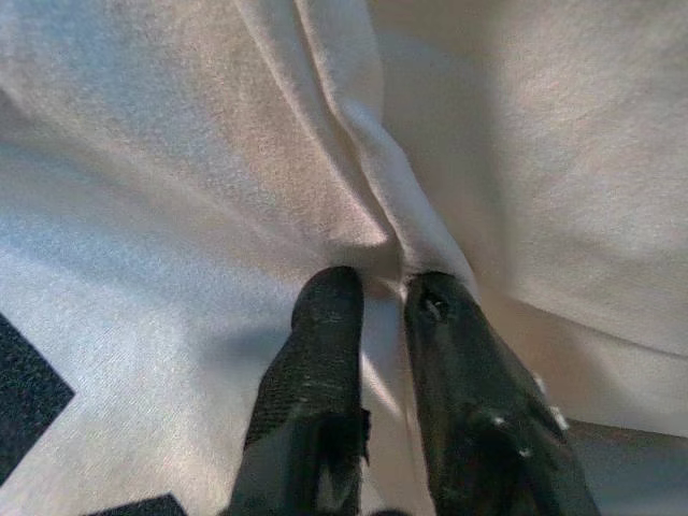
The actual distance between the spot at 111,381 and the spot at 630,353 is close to 5.0 inches.
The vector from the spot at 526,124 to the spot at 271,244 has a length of 2.0 inches.
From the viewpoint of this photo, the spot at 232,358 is 4.0 inches away.
